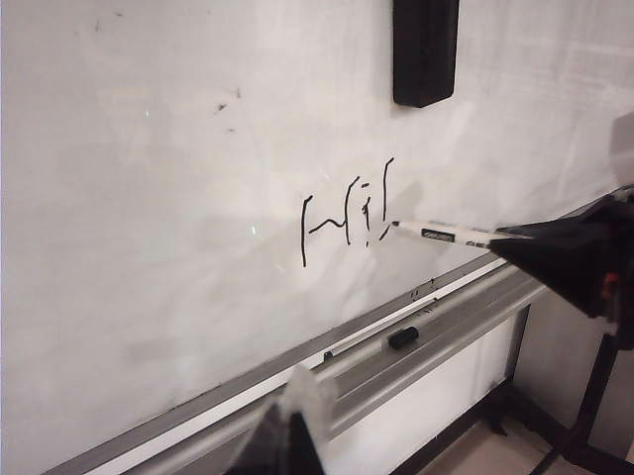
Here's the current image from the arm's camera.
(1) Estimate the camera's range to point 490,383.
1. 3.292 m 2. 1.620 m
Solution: 2
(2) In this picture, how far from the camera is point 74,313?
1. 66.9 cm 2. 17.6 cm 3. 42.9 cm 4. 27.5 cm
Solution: 4
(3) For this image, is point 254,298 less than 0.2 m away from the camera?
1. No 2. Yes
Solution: 1
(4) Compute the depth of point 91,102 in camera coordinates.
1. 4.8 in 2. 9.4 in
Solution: 2
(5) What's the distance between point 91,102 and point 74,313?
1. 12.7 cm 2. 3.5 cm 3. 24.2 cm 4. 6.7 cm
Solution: 1
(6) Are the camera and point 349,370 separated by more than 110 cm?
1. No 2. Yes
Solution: 1
